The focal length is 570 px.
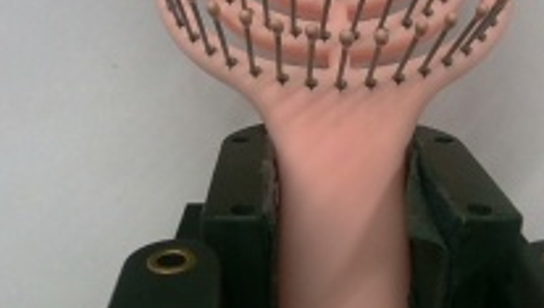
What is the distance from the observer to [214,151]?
0.480ft

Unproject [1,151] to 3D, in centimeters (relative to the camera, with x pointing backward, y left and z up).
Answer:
(-15.7, 7.3, 0.0)

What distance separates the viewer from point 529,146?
0.436 ft

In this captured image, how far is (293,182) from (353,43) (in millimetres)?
25

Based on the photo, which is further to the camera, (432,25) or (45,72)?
(45,72)

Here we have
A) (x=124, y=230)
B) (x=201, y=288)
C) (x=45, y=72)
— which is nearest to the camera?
(x=201, y=288)

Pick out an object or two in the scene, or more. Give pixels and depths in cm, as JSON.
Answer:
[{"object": "hairbrush", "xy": [348, 225], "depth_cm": 9.3}]

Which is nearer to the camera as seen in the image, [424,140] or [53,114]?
[424,140]

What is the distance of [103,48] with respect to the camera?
16.6cm

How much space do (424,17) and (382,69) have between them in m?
0.011

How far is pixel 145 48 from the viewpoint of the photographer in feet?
0.536

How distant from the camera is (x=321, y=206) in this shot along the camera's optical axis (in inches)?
3.71

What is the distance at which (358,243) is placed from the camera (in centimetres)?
9.2

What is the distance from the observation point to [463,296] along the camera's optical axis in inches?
3.02

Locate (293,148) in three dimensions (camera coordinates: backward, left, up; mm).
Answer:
(-98, -4, 1)

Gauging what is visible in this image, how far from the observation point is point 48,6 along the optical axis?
6.93 inches

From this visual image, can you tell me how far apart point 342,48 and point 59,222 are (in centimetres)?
8.9

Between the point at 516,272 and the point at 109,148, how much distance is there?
110 millimetres
